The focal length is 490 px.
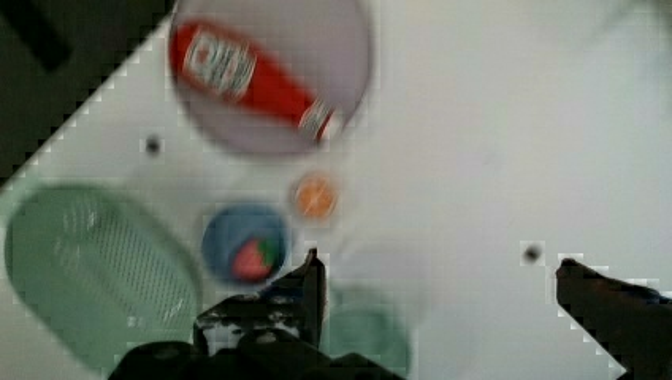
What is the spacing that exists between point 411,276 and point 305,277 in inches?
14.10

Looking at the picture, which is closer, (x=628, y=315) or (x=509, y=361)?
(x=628, y=315)

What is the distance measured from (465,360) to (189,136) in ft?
1.156

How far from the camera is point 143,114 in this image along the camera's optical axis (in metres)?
0.487

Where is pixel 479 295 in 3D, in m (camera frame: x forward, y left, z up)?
(0.481, -0.133, -0.109)

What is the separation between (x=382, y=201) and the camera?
47.8 cm

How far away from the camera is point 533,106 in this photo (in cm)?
47.0

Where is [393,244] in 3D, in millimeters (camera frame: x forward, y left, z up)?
(479, -50, -59)

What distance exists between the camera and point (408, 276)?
1.576 ft

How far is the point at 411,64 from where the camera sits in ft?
1.544

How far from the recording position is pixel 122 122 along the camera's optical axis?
1.595ft

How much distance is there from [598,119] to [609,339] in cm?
38.4

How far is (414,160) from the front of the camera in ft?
1.558

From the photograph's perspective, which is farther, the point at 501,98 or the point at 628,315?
the point at 501,98

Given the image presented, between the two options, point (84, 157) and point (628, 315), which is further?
point (84, 157)

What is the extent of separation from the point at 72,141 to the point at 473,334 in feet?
1.442

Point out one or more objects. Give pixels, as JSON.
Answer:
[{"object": "mug", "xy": [365, 333]}]

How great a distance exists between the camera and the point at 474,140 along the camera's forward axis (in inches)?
18.60
